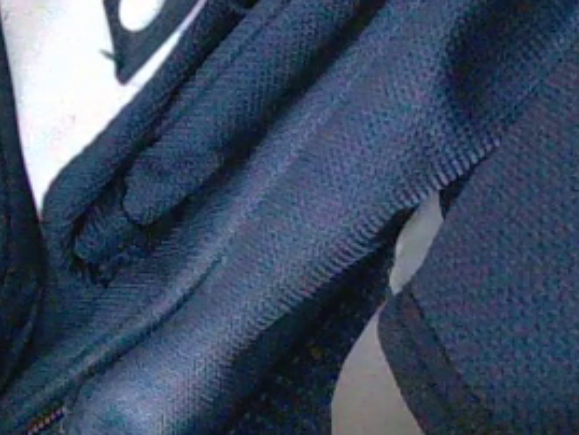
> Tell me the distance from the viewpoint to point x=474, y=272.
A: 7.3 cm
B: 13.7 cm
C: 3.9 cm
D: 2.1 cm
A
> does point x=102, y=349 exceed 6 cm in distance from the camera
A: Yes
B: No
A
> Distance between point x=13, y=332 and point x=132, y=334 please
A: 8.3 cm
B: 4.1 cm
B
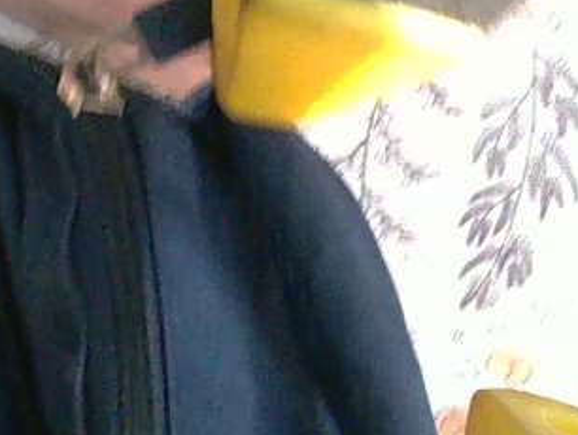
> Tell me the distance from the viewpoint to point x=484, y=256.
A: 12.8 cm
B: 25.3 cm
B
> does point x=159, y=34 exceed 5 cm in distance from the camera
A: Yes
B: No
A
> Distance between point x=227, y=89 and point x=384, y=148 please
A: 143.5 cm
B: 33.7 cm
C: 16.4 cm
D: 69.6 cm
C
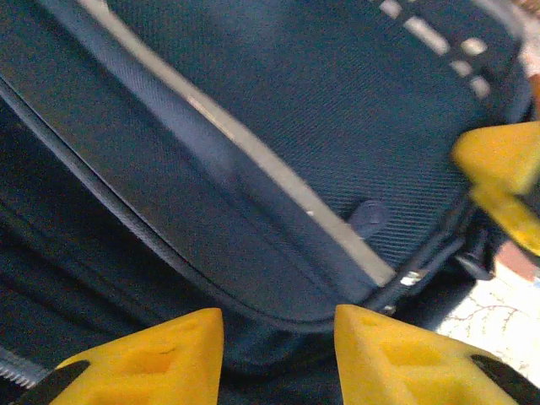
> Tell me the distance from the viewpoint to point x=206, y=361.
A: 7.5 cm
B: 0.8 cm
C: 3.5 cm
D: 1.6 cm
A
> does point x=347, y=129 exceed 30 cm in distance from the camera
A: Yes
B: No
B
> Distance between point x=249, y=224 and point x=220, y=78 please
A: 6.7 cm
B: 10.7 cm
A
